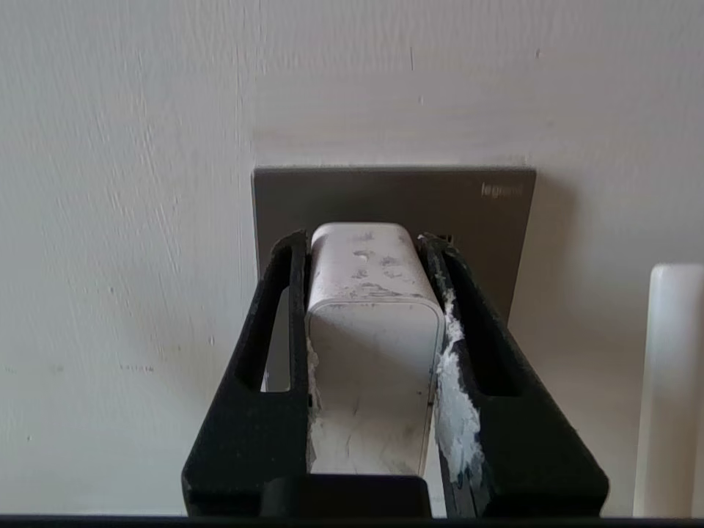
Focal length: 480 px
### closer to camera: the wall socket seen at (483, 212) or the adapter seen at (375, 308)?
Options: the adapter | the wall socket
the adapter

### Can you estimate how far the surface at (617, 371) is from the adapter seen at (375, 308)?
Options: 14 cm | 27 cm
14 cm

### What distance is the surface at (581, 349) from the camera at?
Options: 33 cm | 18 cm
18 cm

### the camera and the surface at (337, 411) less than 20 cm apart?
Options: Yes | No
Yes

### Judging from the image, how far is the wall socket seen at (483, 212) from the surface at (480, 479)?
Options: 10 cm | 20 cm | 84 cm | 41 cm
10 cm

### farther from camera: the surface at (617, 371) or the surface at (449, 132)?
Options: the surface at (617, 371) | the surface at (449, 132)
the surface at (617, 371)

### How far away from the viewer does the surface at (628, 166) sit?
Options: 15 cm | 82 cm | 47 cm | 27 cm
15 cm

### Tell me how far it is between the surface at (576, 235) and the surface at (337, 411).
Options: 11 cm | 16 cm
11 cm

